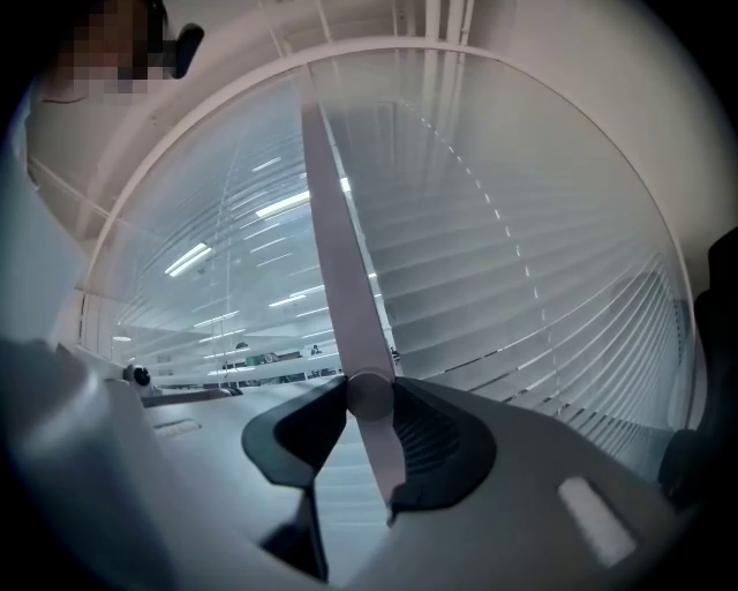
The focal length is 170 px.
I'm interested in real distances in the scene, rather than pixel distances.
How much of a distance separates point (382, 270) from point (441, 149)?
0.632ft

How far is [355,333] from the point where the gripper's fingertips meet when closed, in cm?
2.7

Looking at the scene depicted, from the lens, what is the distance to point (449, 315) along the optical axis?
13.7 cm

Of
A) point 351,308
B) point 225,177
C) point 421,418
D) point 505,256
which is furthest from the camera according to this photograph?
point 225,177

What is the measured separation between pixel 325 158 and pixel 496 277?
0.191 metres

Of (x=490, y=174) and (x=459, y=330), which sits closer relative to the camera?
(x=459, y=330)

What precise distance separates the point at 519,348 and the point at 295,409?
173mm

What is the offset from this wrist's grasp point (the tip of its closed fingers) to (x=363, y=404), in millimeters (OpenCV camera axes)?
(3, 15, -12)

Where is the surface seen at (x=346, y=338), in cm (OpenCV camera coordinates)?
(-1.5, 3.1, 11.0)

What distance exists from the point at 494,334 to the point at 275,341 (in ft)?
0.684

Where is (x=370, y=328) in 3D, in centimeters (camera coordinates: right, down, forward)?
(0.1, 2.4, 11.0)

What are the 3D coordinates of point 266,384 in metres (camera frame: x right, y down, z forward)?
(-0.109, 0.099, 0.156)

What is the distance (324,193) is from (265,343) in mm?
158

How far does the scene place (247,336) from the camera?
16.9cm

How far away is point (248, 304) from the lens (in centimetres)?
17.4

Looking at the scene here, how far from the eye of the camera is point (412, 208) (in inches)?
6.52

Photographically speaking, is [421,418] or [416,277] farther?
[416,277]

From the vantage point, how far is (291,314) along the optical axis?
16.8cm

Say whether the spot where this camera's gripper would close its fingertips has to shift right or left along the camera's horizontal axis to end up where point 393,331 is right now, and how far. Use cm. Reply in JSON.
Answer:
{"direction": "right", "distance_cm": 2.7}

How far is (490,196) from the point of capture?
16.1cm

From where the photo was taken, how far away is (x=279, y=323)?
0.167 metres

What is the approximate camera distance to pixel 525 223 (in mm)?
148

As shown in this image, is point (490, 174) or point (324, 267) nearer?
point (324, 267)

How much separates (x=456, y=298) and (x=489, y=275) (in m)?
0.041

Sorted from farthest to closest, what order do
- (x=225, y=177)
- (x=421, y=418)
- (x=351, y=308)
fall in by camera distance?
(x=225, y=177)
(x=351, y=308)
(x=421, y=418)

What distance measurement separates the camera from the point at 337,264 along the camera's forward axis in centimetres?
11.9

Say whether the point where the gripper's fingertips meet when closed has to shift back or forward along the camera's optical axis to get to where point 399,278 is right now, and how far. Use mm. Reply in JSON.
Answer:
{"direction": "forward", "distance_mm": 43}
